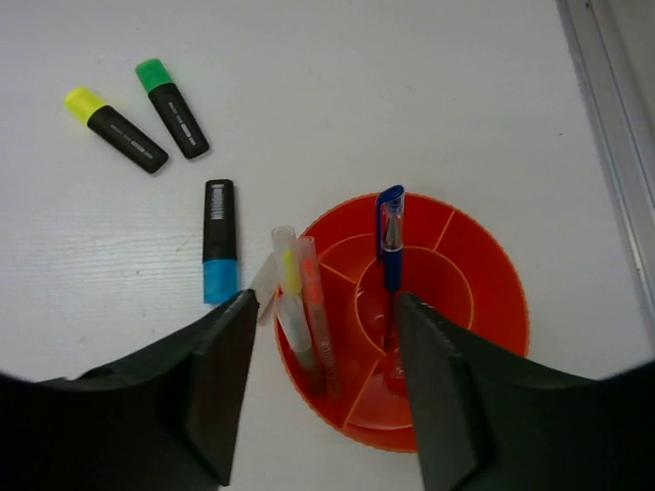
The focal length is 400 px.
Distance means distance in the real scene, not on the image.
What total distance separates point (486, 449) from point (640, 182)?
1.458ft

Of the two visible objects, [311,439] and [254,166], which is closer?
[311,439]

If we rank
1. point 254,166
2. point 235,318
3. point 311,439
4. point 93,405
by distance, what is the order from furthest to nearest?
point 254,166 > point 311,439 > point 235,318 > point 93,405

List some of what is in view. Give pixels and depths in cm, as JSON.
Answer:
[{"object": "orange-red pot", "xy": [481, 297], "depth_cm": 27.0}, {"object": "blue pen", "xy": [389, 239], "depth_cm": 19.6}, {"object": "yellow-capped highlighter", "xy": [116, 129], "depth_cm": 34.4}, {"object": "blue-capped highlighter", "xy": [219, 239], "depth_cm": 31.9}, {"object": "yellow pen", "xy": [291, 297], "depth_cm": 22.8}, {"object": "red pen", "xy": [313, 303], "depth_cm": 24.0}]

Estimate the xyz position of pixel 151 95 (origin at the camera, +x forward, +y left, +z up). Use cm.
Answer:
(35.9, 15.4, 13.3)

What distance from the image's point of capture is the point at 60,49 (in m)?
0.386

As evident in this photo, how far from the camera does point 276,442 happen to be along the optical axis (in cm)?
28.9

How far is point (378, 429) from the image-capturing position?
0.882 ft

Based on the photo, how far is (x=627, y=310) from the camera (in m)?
0.335

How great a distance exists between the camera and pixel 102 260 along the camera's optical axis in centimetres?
32.4

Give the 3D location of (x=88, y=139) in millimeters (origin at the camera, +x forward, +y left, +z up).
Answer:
(357, 211, 93)

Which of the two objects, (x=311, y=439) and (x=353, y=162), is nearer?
(x=311, y=439)

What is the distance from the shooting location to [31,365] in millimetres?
296

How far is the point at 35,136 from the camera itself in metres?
0.355

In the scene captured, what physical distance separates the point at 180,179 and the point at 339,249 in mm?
163

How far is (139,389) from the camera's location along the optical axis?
0.061m

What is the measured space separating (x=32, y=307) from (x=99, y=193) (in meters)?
0.104

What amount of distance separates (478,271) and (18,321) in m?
0.341
